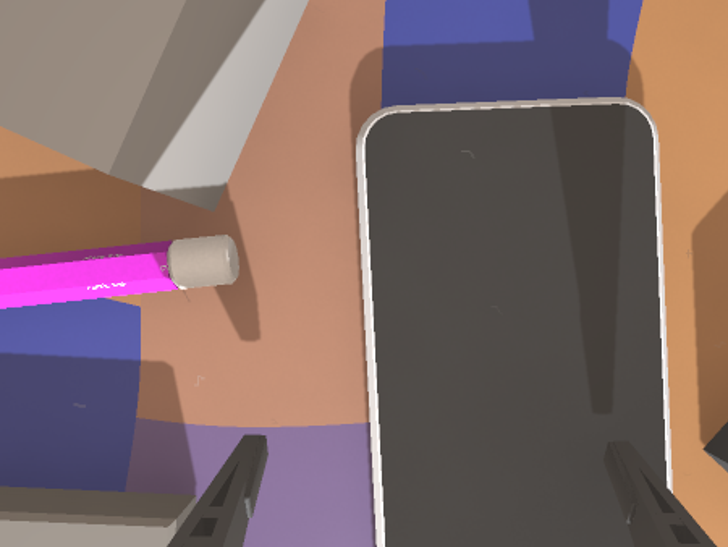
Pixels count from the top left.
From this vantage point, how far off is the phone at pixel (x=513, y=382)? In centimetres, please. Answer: 13.4 centimetres
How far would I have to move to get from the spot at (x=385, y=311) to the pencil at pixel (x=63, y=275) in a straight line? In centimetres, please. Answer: 6.9 centimetres
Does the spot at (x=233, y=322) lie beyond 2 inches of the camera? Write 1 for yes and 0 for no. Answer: 1
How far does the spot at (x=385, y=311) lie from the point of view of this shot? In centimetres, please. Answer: 13.5 centimetres
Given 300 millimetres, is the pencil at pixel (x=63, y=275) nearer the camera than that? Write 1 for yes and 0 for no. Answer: 1
